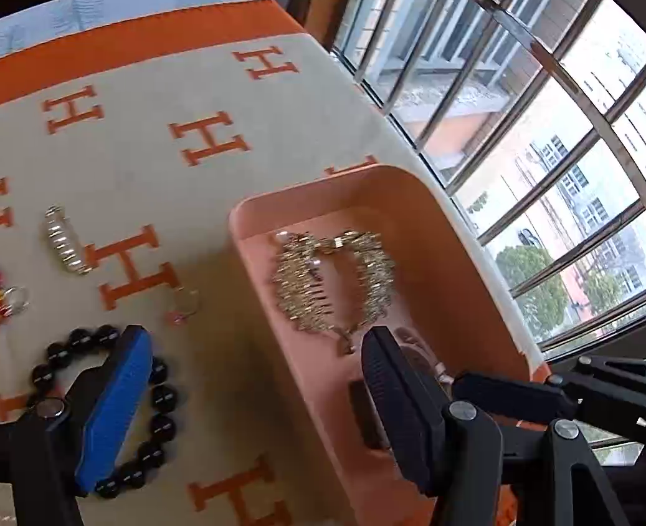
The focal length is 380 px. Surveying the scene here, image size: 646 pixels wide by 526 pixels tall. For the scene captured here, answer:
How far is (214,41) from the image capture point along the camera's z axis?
30.6 centimetres

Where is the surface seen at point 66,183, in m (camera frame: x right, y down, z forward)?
(-0.169, -0.052, 0.209)

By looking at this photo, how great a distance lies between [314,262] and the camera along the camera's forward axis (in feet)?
0.756

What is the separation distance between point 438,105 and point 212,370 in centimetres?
65.6

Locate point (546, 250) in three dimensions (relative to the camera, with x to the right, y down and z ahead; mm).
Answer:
(386, -14, 578)

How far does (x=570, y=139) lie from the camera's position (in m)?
0.468

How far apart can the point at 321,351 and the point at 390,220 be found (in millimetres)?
105

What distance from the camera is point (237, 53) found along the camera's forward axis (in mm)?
306

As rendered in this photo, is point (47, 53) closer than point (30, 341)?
No

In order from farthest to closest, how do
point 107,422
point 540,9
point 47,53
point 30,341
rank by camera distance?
1. point 540,9
2. point 47,53
3. point 30,341
4. point 107,422

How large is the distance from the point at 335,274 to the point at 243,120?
0.451ft

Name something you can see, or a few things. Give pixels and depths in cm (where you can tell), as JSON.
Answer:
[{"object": "black bead bracelet", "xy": [130, 436]}, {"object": "big barred window", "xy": [565, 73]}, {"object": "cream blanket", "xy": [142, 161], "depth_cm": 23.3}, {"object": "little ring", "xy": [184, 306]}, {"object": "silver hair clip", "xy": [65, 243], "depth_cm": 19.5}]

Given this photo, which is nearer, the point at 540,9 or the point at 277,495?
the point at 277,495

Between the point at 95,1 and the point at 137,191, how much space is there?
0.949 feet

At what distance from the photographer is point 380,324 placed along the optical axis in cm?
23.3

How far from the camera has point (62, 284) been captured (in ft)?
0.607

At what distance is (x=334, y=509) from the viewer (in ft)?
0.563

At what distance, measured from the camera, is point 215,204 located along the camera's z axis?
23.7 centimetres
